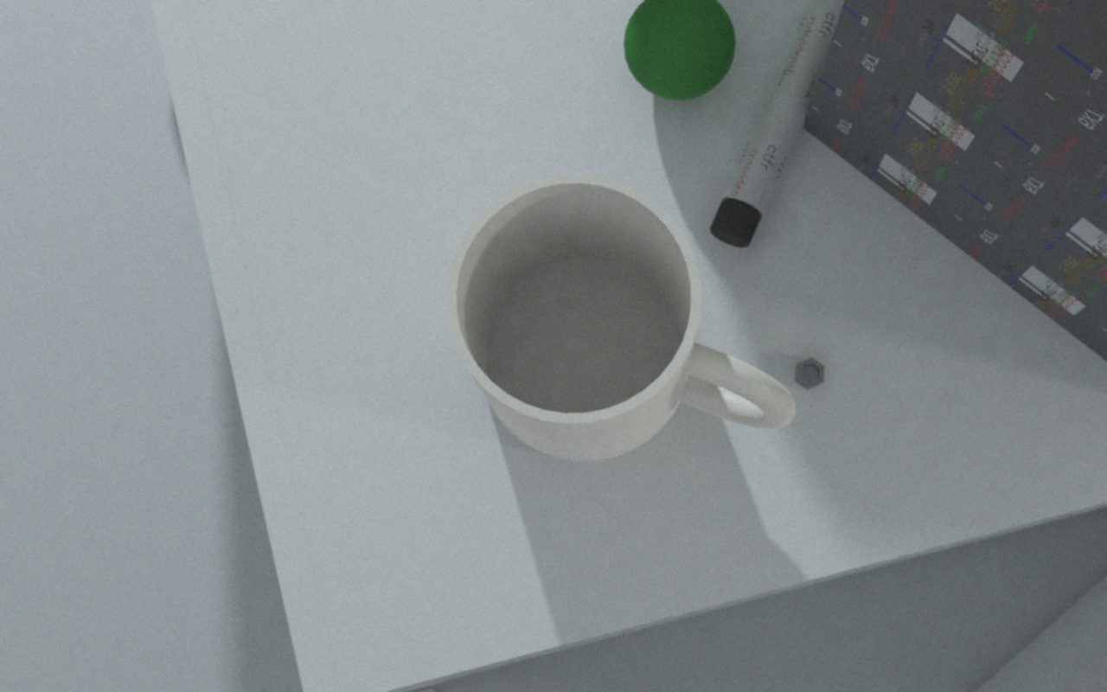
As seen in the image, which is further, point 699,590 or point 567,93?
point 567,93

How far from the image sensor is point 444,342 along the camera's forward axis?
569 mm

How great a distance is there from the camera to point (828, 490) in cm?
55.2

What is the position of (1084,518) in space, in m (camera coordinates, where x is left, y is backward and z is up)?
(-0.277, -0.827, -0.090)

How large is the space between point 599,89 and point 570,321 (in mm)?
89

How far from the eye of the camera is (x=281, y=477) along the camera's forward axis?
1.847ft

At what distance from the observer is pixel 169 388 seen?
0.865 meters

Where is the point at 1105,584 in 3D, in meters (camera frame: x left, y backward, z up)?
(-0.278, -0.799, -0.120)

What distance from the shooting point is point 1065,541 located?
32.49 inches

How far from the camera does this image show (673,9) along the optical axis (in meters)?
0.546

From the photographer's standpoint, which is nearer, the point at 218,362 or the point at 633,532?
the point at 633,532

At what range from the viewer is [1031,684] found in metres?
0.724

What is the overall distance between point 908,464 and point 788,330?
6.3 cm

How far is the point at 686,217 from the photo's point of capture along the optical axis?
573 mm

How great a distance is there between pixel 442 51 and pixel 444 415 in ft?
0.449

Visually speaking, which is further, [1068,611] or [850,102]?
[1068,611]

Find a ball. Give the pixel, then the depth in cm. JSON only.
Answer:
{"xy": [679, 47], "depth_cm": 54.5}

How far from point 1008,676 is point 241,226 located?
1.453 feet
